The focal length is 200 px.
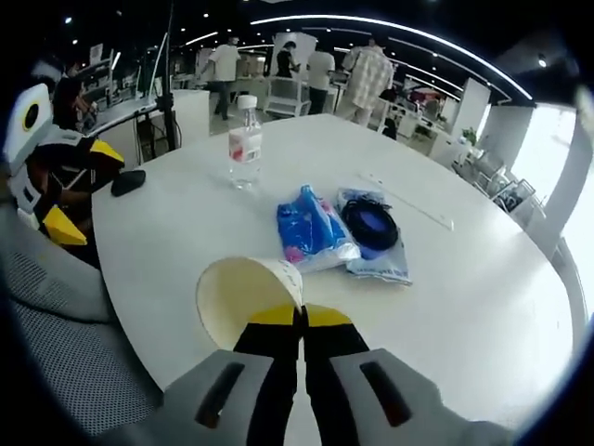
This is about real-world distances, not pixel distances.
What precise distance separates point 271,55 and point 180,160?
5537 millimetres

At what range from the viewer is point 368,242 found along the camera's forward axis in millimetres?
294

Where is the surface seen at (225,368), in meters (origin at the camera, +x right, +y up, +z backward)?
(-0.024, -0.048, -0.046)

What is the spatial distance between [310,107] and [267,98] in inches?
32.26

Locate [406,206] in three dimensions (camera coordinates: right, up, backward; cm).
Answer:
(25.6, 3.0, -42.0)

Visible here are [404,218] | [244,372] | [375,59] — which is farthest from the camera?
[375,59]

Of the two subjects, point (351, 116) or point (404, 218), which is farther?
point (351, 116)

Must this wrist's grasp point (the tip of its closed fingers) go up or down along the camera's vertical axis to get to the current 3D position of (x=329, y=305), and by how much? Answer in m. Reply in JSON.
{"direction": "down", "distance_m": 0.051}

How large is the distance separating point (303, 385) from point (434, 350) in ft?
0.60

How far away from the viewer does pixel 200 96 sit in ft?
4.78

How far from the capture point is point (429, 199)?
18.62 inches

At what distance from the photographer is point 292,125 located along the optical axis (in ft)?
2.39

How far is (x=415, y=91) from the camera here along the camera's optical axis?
3.94 m

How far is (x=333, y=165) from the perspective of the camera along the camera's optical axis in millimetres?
505

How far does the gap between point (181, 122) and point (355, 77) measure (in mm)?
1757

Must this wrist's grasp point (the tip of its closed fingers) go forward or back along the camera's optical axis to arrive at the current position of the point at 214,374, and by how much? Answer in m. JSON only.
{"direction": "back", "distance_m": 0.085}

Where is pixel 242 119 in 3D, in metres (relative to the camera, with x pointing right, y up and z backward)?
(-0.095, 0.166, -0.287)

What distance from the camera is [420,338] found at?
0.19 metres

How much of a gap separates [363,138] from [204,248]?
74.8 cm

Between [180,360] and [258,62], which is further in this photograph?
[258,62]

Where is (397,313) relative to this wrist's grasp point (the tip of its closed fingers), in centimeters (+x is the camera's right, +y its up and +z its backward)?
(12.2, -7.3, -9.4)

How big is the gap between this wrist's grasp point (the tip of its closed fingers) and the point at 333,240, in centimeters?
12.5

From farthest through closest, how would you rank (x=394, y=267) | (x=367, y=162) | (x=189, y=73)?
1. (x=189, y=73)
2. (x=367, y=162)
3. (x=394, y=267)

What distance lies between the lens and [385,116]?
1.98 meters

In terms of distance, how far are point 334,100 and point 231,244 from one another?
3.44 meters

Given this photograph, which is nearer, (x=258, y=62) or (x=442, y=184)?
(x=442, y=184)

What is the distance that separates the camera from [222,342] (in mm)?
100
